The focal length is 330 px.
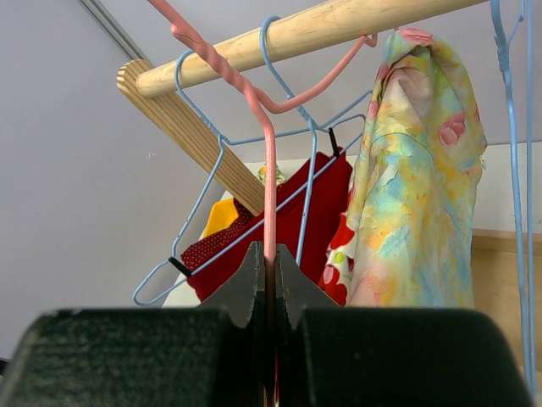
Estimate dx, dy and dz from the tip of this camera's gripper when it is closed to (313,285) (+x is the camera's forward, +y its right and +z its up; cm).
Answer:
(-5.5, 1.3, -0.3)

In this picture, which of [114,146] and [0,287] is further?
[114,146]

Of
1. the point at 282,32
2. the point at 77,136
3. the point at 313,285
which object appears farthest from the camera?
the point at 77,136

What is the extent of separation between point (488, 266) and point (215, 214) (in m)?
0.732

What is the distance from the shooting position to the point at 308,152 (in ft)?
3.322

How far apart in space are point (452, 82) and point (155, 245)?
92.7cm

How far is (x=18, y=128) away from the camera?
0.722 meters

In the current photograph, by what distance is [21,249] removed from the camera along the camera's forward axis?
2.408 ft

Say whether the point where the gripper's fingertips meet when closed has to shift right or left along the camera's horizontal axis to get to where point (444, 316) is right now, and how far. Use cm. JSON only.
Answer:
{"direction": "right", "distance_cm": 1.9}

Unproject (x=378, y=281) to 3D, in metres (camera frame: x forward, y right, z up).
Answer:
(0.187, 0.059, -0.042)

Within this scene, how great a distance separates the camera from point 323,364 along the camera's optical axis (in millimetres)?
31

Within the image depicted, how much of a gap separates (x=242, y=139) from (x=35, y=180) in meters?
0.581

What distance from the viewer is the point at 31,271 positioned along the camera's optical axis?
750mm

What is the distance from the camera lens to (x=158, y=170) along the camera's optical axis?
100.6 centimetres

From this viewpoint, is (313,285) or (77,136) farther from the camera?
(77,136)

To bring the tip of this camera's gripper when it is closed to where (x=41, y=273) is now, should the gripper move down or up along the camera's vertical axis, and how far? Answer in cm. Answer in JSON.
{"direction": "down", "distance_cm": 13.6}

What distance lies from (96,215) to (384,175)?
843mm

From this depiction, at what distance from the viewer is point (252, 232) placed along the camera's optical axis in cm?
47.8

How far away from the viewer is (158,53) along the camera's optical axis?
0.894m

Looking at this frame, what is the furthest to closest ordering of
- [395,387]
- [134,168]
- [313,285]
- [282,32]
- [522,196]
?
[134,168]
[522,196]
[282,32]
[313,285]
[395,387]

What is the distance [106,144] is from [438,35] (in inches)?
31.85

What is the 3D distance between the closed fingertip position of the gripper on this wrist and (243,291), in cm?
6.0

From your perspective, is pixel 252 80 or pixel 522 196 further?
pixel 252 80

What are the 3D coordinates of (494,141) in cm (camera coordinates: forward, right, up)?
(73.6, 49.3, 14.8)

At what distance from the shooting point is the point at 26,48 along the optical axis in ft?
2.394

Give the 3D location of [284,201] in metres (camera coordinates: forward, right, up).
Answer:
(0.495, 0.016, 0.009)

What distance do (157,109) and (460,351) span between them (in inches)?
16.38
